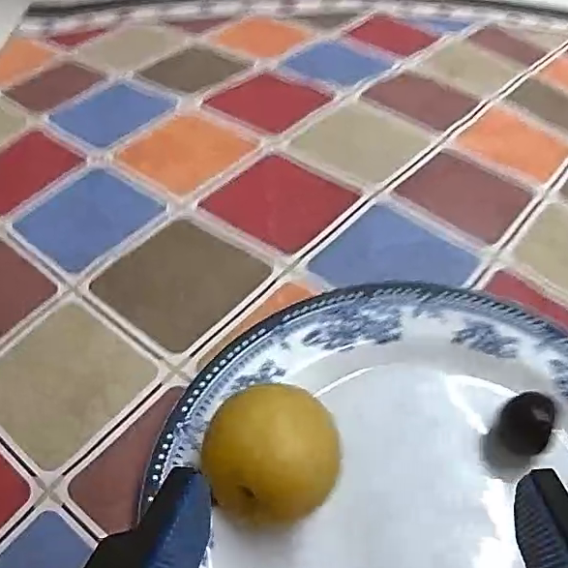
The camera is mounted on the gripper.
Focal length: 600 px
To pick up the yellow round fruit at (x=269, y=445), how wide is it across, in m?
Approximately 0.05 m
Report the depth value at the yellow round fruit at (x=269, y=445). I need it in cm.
Approximately 18 cm
